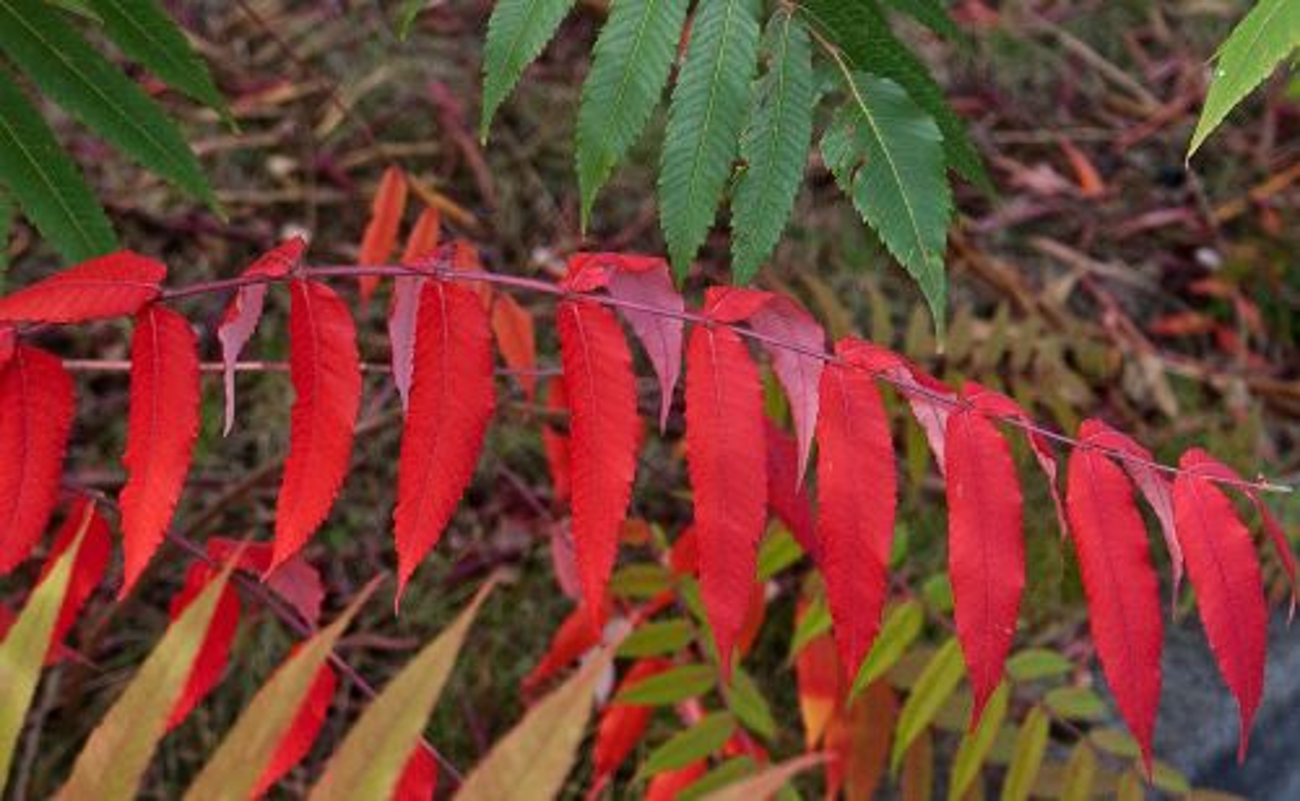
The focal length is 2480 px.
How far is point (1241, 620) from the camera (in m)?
0.70
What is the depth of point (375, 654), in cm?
114.1
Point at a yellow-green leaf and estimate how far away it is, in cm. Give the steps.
Position in the image: (926, 698)
Opposite edges: (890, 763), (958, 646)
Apparent span = sqrt((958 - 890)**2 + (763 - 646)**2) = 135 px
Real span ~ 4.8 cm
Depth = focal length * real span / apparent span = 2480 * 4.8 / 135 = 88.2 cm
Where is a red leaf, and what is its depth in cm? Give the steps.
Position in the image: (726, 474)
Opposite edges: (721, 328), (729, 672)
Apparent span = sqrt((729 - 721)**2 + (672 - 328)**2) = 344 px
Real span ~ 9.5 cm
Depth = focal length * real span / apparent span = 2480 * 9.5 / 344 = 68.5 cm
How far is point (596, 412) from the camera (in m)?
0.70
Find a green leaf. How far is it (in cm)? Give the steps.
Position in the image: (773, 146)
Opposite edges: (747, 282), (796, 19)
Apparent span = sqrt((796 - 747)**2 + (282 - 19)**2) = 268 px
Real span ~ 7.9 cm
Depth = focal length * real span / apparent span = 2480 * 7.9 / 268 = 73.1 cm
